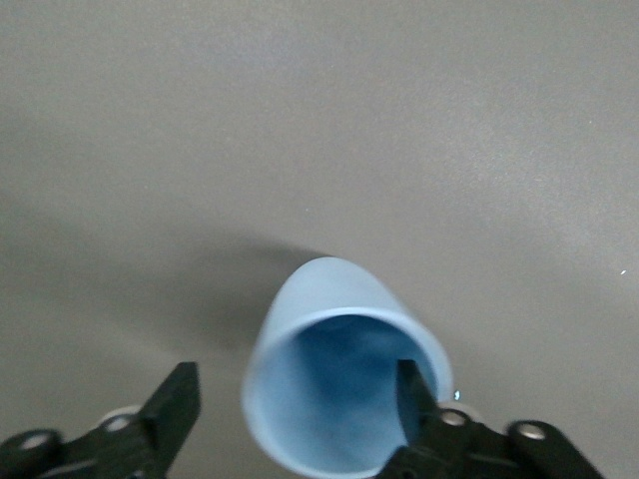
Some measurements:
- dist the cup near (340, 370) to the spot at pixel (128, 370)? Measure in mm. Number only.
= 140
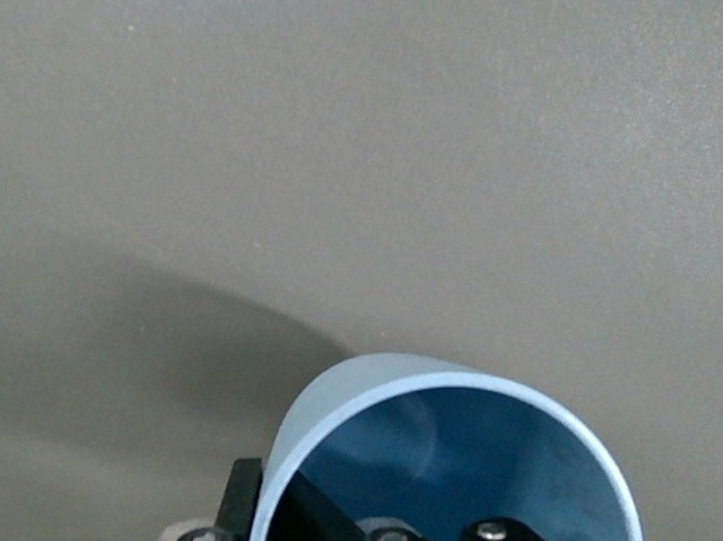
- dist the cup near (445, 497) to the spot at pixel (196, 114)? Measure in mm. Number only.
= 157
